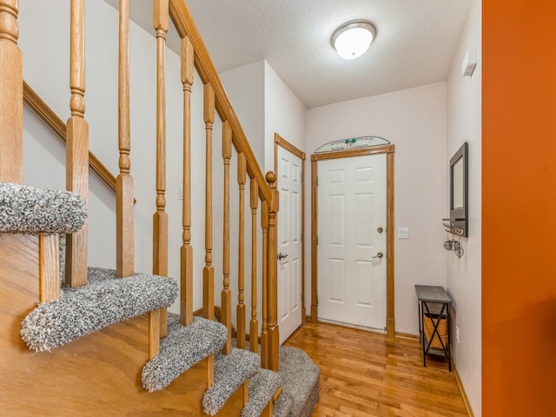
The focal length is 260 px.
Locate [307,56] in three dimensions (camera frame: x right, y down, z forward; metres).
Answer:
(0.27, -1.36, 2.31)

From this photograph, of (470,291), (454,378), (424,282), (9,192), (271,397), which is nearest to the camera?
(9,192)

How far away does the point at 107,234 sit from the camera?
1679 millimetres

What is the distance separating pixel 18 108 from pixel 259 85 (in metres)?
2.15

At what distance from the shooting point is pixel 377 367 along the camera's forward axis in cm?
226

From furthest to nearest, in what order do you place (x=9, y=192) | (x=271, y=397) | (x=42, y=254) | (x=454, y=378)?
(x=454, y=378) → (x=271, y=397) → (x=42, y=254) → (x=9, y=192)

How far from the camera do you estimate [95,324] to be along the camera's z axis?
1.79 feet

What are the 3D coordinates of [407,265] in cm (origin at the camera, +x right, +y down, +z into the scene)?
(144, 63, 285)

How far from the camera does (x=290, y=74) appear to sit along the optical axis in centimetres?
262

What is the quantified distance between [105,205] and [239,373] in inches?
53.6

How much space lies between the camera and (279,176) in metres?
2.65

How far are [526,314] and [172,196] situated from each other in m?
2.45

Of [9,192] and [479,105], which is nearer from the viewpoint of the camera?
[9,192]

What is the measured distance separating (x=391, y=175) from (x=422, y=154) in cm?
38

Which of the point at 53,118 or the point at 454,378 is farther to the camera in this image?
the point at 454,378

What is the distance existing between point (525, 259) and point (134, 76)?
8.99 ft

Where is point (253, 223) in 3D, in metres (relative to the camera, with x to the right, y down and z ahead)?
(-0.13, 0.08, 1.38)

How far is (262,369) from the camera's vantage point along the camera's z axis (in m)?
1.33

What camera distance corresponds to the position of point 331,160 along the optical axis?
3215mm

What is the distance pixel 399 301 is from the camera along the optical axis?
288cm

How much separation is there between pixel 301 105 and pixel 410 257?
2.20m

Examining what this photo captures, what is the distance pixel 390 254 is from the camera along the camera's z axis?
2908 mm
